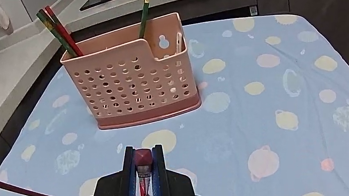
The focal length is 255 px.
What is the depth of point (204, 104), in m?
0.403
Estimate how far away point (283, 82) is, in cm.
37.6
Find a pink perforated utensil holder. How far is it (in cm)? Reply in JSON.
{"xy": [132, 79], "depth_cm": 37.1}
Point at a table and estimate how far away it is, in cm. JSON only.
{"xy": [327, 125], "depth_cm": 28.3}
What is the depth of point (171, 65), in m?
0.359
